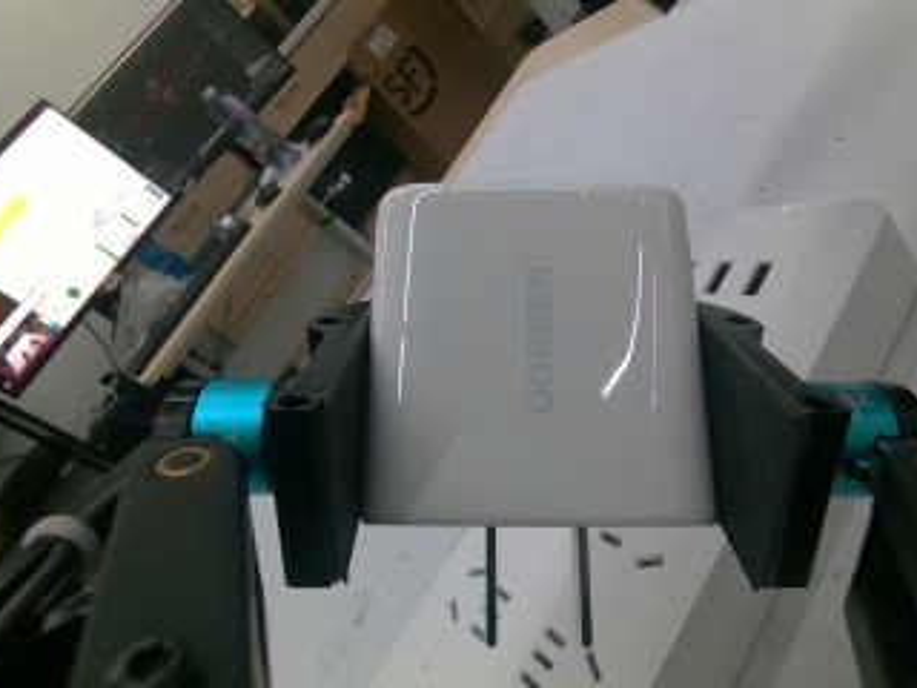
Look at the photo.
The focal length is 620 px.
**Question:** Which horizontal direction in the frame leads the power strip to the glossy white plug-in charger?
**Answer:** left

**Question:** does moving the glossy white plug-in charger to the power strip mean bringing it closer to the camera or farther from the camera?
**Answer:** farther

**Question:** vertically in the picture, does the glossy white plug-in charger go down or up to reach the power strip?
**Answer:** up

